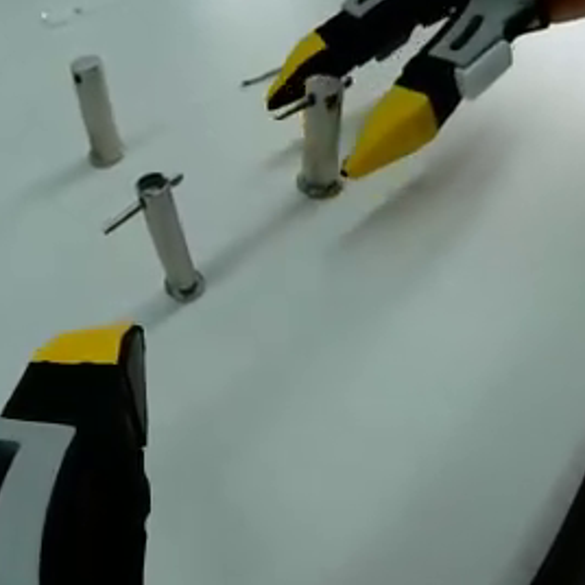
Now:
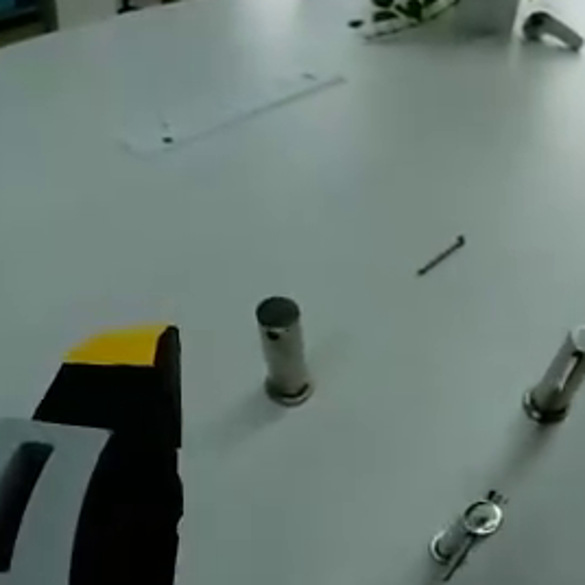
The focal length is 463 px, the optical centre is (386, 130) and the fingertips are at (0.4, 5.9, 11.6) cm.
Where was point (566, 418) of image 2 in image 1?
[339, 194]
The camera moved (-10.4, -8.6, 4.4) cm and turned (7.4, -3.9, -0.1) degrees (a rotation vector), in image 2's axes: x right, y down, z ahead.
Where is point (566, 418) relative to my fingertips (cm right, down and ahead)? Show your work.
Same point in image 1: (339, 194)
Lens distortion: too large to triangulate
Depth ≈ 20.2 cm
Right of the camera ≈ 9.7 cm
Down from the camera ≈ 15.6 cm
From the fingertips = (right, down, depth) - fingertips = (9.7, 15.6, 20.2) - (0.4, 5.9, 11.6) = (9.3, 9.7, 8.6) cm
Between the fingers? no
